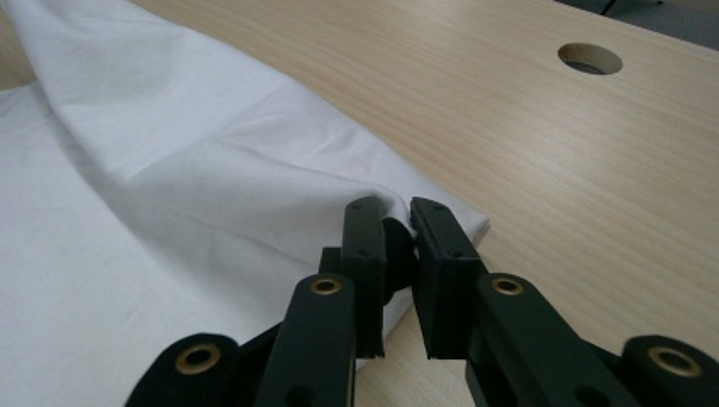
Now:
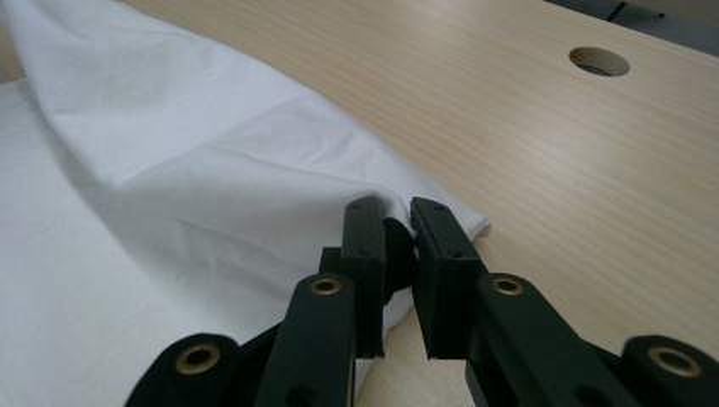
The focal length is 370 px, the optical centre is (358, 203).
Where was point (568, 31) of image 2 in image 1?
[559, 26]
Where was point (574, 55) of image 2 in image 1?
[563, 51]
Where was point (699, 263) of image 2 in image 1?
[697, 285]
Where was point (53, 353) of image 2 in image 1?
out of view
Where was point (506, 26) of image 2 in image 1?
[491, 22]
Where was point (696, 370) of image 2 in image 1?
on the gripper
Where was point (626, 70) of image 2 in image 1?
[619, 67]
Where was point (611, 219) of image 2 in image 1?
[601, 236]
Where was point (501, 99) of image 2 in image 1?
[484, 103]
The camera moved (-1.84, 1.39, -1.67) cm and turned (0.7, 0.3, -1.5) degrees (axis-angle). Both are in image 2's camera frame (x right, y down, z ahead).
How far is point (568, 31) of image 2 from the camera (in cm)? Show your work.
Same point in image 1: (559, 26)
Lens distortion: small
Corrected for the turn = (559, 26) rotated by (-0.7, -0.3, 1.5) degrees = (560, 37)
Disparity in x = 560 − 568 = -8 px, too small to triangulate
Depth ≈ 35.6 cm
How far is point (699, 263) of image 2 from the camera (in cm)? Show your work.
Same point in image 1: (697, 285)
Lens distortion: small
Corrected for the turn = (697, 285) rotated by (-0.7, -0.3, 1.5) degrees = (692, 298)
Disparity in y = 298 − 263 = 35 px
Pixels from centre = 298 − 203 = 95 px
Depth = (focal length × move down − pixels from centre × move ahead) / disparity = (370 × 1.39 − 95 × (-1.67)) / 35 = (514.3 − (-158.65)) / 35 = 672.95 / 35 = 19.2 cm
